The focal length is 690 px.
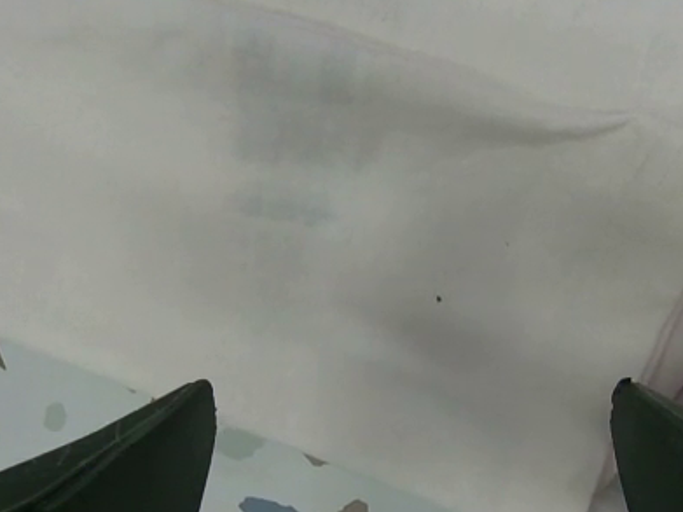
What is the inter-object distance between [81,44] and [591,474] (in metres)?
0.193

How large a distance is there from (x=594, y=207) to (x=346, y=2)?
8.4 cm

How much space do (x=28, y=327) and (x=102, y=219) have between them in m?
0.046

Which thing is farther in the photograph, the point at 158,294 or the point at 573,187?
the point at 158,294

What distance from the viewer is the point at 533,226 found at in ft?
0.615

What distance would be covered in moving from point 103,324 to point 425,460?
0.109 meters

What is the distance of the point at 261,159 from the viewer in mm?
195

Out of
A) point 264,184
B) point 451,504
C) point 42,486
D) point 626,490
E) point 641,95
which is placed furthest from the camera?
point 451,504

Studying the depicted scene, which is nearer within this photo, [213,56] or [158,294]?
[213,56]

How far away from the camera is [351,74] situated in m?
0.184

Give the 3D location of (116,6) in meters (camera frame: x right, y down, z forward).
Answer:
(-0.057, -0.064, 0.190)

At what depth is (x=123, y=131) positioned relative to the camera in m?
0.200

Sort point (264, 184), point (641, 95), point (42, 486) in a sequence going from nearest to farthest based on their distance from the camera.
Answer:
point (42, 486) → point (641, 95) → point (264, 184)

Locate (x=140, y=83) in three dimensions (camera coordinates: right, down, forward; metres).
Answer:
(-0.053, -0.046, 0.195)

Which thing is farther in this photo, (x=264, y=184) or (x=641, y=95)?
(x=264, y=184)

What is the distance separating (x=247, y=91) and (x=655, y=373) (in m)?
0.141

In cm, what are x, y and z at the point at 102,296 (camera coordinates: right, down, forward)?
(-7.2, 1.3, 21.6)

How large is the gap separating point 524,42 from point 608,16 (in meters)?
0.021

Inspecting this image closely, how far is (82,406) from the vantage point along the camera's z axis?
0.230 meters

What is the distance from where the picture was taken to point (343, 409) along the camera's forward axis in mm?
214

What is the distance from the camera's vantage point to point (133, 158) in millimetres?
201

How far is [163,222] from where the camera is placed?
20.6cm

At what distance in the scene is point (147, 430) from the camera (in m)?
0.115
